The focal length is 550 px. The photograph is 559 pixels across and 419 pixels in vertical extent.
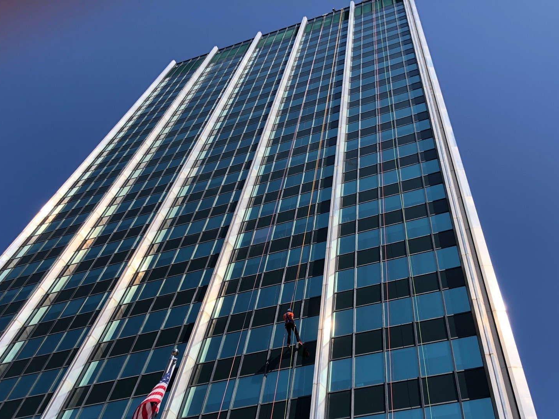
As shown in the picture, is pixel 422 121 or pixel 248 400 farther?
pixel 422 121

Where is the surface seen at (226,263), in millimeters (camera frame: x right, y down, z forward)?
(-3669, 3717, 37964)

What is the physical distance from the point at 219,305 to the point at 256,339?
4.80 meters

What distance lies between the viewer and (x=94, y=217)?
1993 inches

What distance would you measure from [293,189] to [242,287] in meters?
12.1

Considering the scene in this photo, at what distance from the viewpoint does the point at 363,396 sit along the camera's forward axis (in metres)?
25.0

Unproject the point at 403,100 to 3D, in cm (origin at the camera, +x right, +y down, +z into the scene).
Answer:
(1170, -1028, 5234)

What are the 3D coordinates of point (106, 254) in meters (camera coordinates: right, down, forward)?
(-14.11, 3.65, 44.78)

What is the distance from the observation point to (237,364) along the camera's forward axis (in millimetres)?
29164

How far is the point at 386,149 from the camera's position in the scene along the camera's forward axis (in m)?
45.4

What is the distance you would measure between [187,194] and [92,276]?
12.1 meters

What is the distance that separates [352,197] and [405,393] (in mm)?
18469

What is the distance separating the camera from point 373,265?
32.9 m

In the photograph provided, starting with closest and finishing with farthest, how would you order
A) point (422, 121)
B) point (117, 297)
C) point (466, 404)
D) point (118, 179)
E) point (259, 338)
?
point (466, 404)
point (259, 338)
point (117, 297)
point (422, 121)
point (118, 179)

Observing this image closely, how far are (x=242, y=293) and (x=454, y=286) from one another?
12.8 m

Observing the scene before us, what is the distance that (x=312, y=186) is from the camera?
44.2 m

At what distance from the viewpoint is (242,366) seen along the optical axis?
1139 inches

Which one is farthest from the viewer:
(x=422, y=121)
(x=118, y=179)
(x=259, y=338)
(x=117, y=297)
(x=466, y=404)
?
(x=118, y=179)

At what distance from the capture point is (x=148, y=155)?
63.1m

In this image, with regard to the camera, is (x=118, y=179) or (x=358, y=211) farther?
(x=118, y=179)

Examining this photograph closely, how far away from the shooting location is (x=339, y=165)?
1762 inches

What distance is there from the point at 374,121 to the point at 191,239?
66.7 ft

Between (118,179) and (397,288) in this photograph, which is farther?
(118,179)
